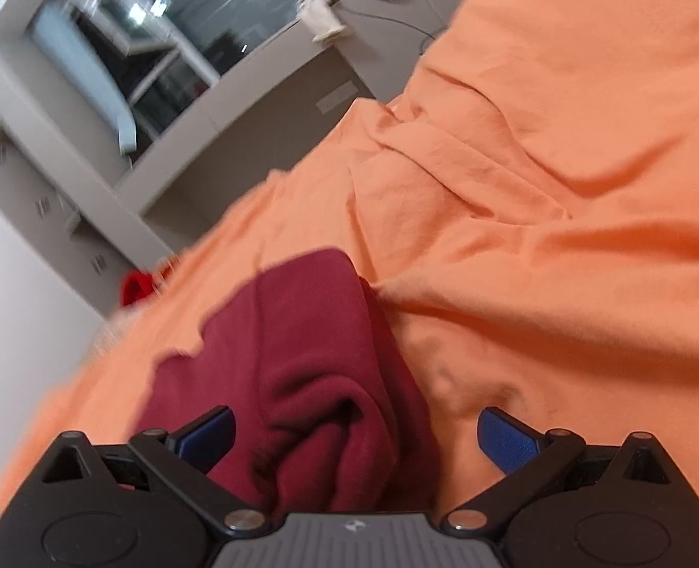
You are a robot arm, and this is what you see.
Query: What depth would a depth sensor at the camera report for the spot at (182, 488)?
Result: 0.063 m
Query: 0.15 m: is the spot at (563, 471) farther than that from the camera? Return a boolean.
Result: false
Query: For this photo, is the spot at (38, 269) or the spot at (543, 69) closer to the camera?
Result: the spot at (543, 69)
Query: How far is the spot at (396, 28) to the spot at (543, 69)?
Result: 1.532 m
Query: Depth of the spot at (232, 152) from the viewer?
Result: 2.236 m
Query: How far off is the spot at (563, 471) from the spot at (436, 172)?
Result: 0.248 m
